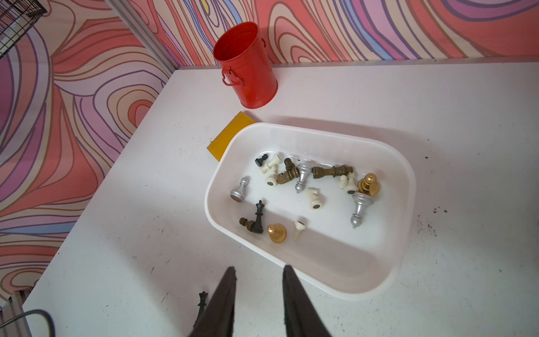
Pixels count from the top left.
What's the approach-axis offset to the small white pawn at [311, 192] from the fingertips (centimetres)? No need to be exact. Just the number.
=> 18
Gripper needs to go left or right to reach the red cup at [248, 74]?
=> left
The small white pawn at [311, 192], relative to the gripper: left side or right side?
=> right
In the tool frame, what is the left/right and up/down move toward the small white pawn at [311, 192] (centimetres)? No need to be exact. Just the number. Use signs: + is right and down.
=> 8, 7
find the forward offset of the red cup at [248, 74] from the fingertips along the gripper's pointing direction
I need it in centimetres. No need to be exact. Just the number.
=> 33
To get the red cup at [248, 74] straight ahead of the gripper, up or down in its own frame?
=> up
